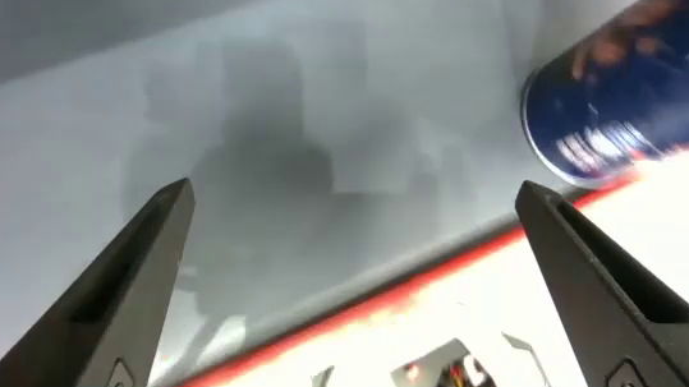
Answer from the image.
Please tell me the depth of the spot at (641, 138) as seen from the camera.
~163 mm
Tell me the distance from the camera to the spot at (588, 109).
~175 mm
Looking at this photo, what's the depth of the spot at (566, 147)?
~195 mm
